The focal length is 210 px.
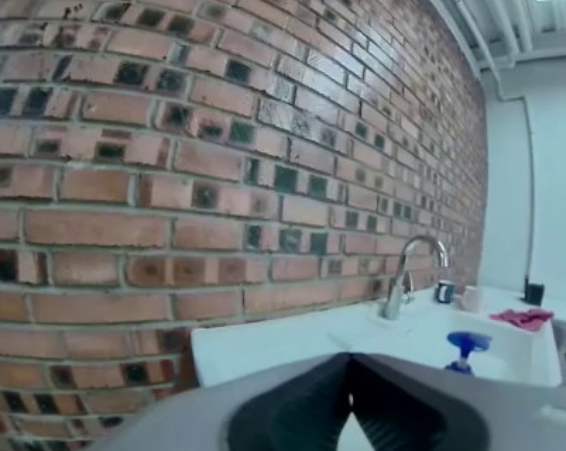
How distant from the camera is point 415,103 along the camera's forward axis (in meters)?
0.631

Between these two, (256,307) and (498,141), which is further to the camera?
(498,141)

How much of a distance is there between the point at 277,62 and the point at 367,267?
1.781ft

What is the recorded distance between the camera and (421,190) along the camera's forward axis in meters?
0.664

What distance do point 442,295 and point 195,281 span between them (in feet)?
2.769

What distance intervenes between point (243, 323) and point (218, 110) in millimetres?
390

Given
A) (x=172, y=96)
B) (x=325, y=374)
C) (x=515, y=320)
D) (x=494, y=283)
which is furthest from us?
(x=494, y=283)

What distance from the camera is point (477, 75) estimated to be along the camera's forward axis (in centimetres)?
108.3

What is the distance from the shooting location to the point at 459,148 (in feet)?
2.766

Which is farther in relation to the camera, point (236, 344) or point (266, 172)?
point (266, 172)

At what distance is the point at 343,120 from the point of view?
19.05 inches

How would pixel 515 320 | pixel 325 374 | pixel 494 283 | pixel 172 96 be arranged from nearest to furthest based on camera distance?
1. pixel 325 374
2. pixel 172 96
3. pixel 515 320
4. pixel 494 283

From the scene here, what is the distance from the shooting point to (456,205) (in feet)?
2.750

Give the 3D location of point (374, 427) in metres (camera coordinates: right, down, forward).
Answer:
(0.036, 0.092, 0.065)

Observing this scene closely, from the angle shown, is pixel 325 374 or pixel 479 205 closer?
pixel 325 374

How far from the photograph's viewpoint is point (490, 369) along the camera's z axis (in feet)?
1.090

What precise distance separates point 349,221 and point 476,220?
1.207 metres

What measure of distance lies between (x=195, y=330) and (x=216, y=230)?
0.587ft

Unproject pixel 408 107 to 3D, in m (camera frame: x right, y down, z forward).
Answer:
(0.406, -0.425, 0.608)

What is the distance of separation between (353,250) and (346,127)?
1.022 feet

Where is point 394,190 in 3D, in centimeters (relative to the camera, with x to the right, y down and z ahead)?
(33.3, -11.3, 58.6)

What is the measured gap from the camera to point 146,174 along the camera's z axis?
32.0 centimetres

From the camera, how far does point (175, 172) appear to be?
0.340 meters
